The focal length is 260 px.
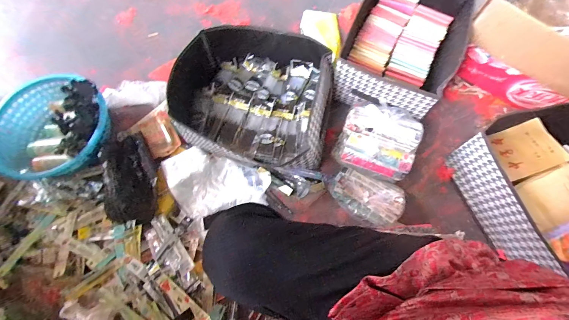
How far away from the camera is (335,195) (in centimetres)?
72.2

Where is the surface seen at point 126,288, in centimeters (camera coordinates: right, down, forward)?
(-37.1, 30.3, 62.3)

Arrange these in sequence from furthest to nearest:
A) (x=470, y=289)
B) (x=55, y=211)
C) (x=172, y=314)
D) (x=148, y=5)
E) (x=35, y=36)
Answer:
(x=35, y=36)
(x=148, y=5)
(x=55, y=211)
(x=172, y=314)
(x=470, y=289)

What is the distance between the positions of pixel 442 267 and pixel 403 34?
778 mm

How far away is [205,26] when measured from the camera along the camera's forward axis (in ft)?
3.330

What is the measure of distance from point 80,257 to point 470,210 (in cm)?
110.2

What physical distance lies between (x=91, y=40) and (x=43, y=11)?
0.460m

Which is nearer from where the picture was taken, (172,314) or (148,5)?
(172,314)

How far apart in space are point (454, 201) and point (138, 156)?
0.929 meters

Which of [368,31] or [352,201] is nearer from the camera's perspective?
[352,201]

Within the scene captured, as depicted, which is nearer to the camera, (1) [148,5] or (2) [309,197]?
(2) [309,197]

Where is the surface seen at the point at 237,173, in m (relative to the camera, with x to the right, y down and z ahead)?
(-0.142, 0.041, 0.798)

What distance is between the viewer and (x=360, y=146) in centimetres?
70.9

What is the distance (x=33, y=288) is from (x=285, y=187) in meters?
0.767

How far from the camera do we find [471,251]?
0.352 metres

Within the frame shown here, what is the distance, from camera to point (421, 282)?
12.29 inches

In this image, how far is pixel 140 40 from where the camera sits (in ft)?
3.356

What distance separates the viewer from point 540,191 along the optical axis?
2.030 ft

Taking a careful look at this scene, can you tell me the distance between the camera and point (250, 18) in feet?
3.374

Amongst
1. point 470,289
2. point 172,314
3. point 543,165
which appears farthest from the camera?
point 543,165

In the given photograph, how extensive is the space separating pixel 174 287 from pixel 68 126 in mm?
595

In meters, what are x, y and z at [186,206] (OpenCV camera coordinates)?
(-0.283, 0.135, 0.766)

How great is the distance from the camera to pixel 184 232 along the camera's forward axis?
2.352 feet
